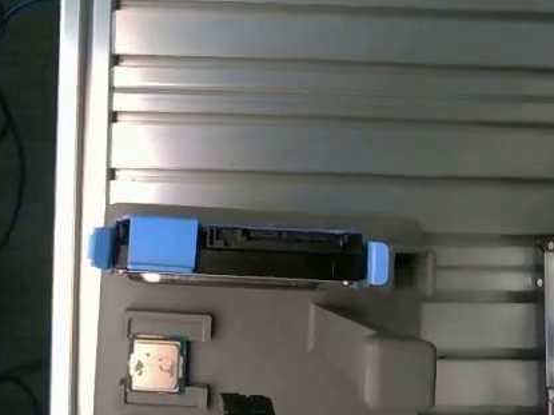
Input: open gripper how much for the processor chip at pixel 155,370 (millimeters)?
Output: 34 millimeters.
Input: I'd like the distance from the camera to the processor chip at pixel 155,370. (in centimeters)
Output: 34 centimeters.
